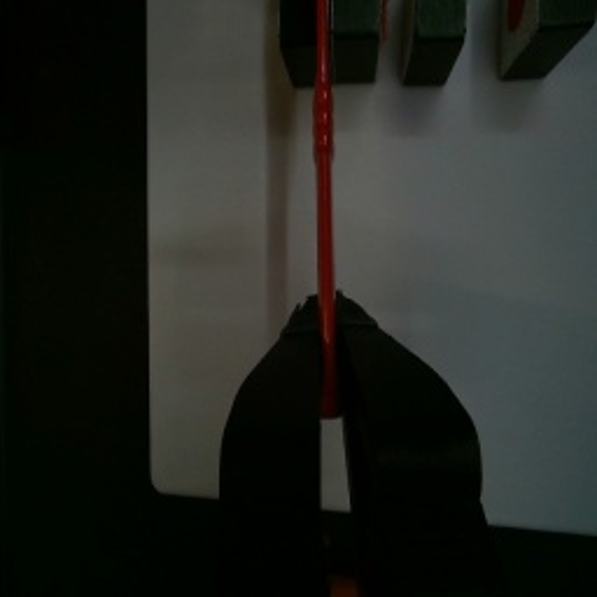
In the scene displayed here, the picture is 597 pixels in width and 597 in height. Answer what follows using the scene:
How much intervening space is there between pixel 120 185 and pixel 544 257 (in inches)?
8.12

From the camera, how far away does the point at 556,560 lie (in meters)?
0.161

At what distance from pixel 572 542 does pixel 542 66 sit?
0.509 feet

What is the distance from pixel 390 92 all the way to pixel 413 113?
0.043 ft

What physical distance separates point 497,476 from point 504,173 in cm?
10.3

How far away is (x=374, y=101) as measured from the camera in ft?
0.560

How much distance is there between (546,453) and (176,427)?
17.5 cm

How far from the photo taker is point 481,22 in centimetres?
16.4

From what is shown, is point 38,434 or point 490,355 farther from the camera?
point 38,434

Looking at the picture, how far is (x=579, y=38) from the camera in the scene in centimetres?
13.5

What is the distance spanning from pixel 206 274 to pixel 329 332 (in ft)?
0.311

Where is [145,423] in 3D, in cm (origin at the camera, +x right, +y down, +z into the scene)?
(-8.0, 4.9, 18.8)

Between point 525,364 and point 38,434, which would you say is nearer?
point 525,364

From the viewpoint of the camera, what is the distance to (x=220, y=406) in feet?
0.598

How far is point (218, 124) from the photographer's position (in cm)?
18.1

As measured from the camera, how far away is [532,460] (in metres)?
0.162

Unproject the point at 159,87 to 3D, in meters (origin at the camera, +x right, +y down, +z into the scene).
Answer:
(-0.072, -0.080, 0.186)

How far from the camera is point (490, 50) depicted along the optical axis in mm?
163

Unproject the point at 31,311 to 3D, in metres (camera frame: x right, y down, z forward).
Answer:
(-0.146, 0.006, 0.197)

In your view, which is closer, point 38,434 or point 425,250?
point 425,250

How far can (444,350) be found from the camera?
6.59 inches
